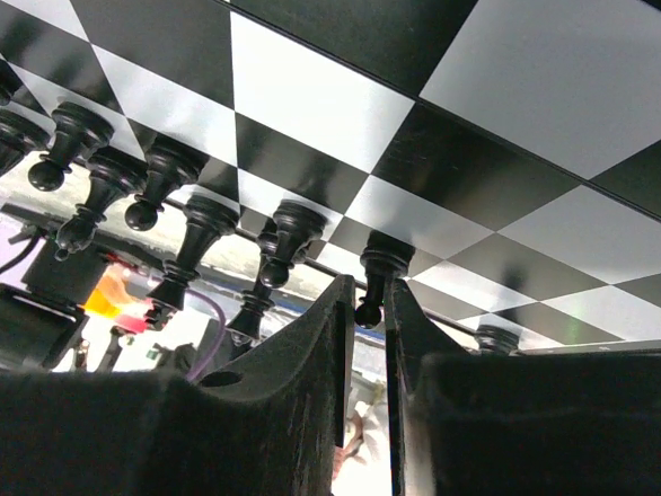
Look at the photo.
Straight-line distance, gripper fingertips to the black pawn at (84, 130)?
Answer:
about 9.1 centimetres
